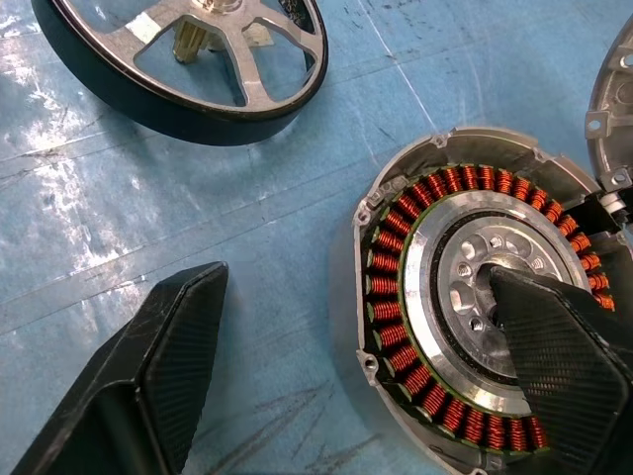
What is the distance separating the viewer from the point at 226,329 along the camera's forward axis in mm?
105

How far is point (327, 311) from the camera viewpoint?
115mm

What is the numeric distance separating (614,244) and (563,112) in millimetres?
83

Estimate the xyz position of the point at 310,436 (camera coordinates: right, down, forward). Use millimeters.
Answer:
(-1, 51, 103)

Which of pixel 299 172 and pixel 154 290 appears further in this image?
pixel 299 172

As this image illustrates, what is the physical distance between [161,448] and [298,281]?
0.198 ft

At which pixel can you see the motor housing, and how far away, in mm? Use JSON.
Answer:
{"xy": [465, 296], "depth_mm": 103}

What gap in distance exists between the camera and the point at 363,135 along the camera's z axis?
139 millimetres

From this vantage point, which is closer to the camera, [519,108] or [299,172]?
[299,172]

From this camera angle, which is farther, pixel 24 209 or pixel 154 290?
pixel 24 209

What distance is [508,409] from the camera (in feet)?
0.320

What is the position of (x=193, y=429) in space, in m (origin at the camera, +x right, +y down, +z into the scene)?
(-0.023, 0.035, 0.074)

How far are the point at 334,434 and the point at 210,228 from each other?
0.066 meters

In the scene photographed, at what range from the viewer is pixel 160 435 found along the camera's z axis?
0.061 metres

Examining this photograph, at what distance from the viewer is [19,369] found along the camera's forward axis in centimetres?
8.9

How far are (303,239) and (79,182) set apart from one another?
0.211 feet

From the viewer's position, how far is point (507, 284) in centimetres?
9.3

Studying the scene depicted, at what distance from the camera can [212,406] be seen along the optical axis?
0.098 m
